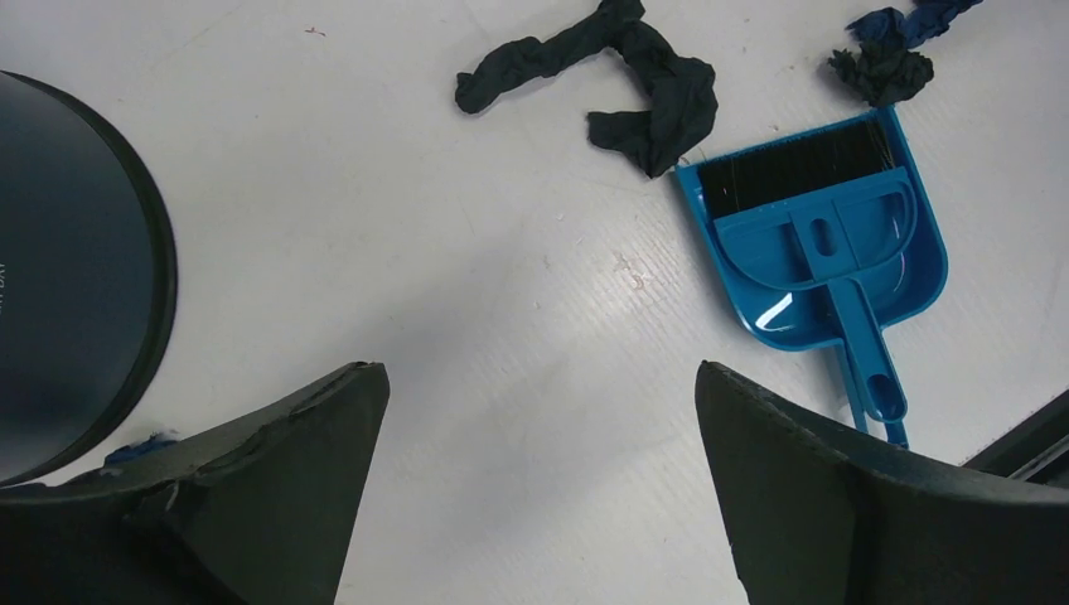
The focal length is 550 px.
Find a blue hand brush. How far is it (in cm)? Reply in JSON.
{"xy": [820, 240], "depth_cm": 29.5}
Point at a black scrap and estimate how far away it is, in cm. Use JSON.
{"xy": [682, 98], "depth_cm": 29.0}
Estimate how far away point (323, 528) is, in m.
0.111
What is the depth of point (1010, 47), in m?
0.311
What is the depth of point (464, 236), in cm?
30.5
